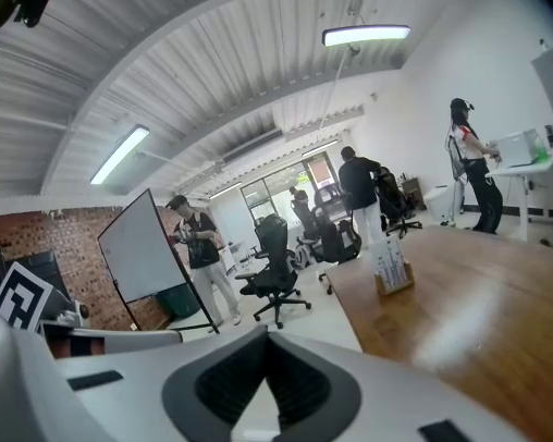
Does the point at (236,123) or the point at (139,139) sit farther from the camera?
Answer: the point at (236,123)
From where this photo was taken, how far away is the point at (166,328)? Round it.
Answer: around 7 feet
closer to camera: the point at (370,302) or the point at (200,156)?
Answer: the point at (370,302)
Of the point at (265,171) and the point at (166,156), is the latter farther from the camera? Reply YES or NO.
Answer: NO
